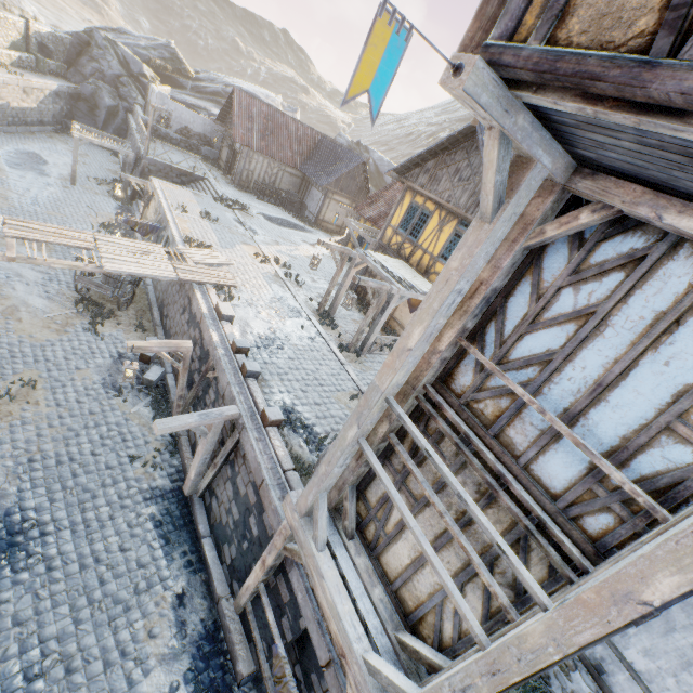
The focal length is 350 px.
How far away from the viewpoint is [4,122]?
2375 centimetres

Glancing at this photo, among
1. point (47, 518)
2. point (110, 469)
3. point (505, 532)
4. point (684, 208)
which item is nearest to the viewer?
point (684, 208)

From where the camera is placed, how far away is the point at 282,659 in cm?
588

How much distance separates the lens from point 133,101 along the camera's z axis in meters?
31.3

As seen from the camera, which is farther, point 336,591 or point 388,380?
point 336,591

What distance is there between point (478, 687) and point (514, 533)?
4.72 ft

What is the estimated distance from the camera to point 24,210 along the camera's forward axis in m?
17.2

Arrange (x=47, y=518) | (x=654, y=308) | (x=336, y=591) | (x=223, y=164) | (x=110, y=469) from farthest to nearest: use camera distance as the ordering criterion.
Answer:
(x=223, y=164)
(x=110, y=469)
(x=47, y=518)
(x=336, y=591)
(x=654, y=308)

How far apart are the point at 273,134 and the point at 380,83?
29311mm

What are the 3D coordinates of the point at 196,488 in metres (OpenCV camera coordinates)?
(-3.97, 3.77, 9.16)

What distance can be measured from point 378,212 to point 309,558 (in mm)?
21054

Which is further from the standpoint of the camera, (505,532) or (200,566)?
(200,566)

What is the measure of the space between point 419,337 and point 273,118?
2972 cm

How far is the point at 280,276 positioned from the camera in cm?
1605

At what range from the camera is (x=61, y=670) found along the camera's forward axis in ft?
19.5

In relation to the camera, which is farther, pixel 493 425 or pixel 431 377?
pixel 431 377

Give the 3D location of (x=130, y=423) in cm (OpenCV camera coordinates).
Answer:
(-654, 234, 1048)

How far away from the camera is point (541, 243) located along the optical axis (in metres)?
3.70

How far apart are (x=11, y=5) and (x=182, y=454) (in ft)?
150

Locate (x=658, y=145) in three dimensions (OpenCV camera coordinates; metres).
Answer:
(1.95, -1.25, 2.16)

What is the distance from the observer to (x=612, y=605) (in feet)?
8.12

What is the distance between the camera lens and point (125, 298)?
46.3 ft

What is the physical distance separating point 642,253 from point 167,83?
48915 millimetres
